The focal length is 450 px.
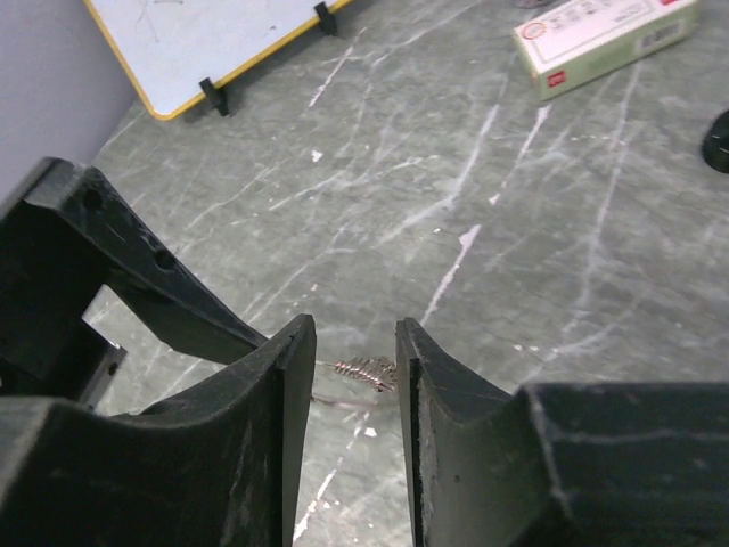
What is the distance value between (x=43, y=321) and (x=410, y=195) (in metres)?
0.28

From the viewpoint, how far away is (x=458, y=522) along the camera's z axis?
0.221 feet

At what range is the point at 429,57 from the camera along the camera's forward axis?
0.42m

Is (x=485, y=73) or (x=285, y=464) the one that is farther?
(x=485, y=73)

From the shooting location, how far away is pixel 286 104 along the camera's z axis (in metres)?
0.48

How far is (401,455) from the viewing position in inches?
12.27

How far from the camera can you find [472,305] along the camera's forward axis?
329 mm

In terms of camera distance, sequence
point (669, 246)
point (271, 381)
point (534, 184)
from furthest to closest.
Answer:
point (534, 184) > point (669, 246) > point (271, 381)

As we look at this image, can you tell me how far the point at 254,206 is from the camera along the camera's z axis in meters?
0.44

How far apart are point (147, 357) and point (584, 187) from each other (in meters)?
0.41

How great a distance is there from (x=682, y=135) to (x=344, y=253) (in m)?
0.27

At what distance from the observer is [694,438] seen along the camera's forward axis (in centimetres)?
3.2

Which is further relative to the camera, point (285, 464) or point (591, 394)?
point (285, 464)

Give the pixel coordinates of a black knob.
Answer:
(720,141)

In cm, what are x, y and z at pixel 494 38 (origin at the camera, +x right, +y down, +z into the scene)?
(11.1, -21.1, 40.4)

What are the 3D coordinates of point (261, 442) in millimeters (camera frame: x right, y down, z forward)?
(-21, 33, 85)

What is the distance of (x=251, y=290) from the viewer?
16.16 inches

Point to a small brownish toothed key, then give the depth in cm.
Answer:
(370, 369), 33.9 cm

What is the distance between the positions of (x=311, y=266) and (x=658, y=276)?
0.26 m
